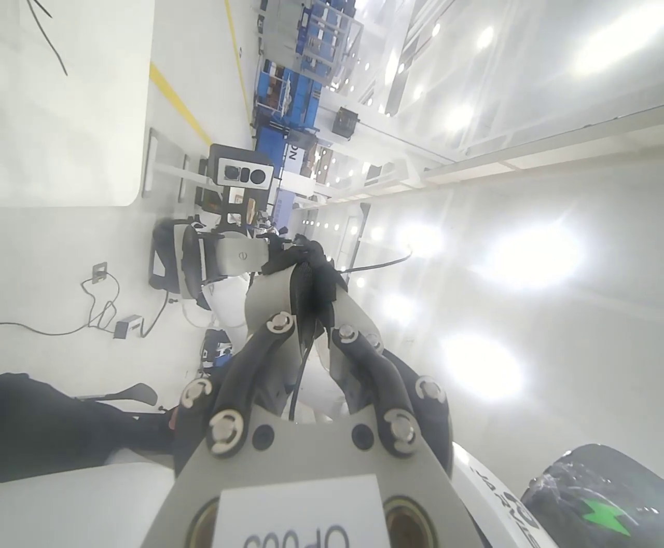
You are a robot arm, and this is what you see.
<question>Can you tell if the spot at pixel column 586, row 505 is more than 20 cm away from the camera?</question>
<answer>Yes</answer>
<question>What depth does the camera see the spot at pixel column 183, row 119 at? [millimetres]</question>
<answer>2141 mm from the camera.</answer>
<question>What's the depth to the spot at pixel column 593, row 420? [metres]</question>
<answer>3.393 m or so.</answer>
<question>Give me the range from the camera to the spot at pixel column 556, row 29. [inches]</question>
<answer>About 150.5 in from the camera.</answer>
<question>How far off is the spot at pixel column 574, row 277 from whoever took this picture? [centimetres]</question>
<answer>Depth: 355.3 cm.</answer>
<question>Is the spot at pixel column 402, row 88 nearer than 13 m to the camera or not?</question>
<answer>Yes</answer>
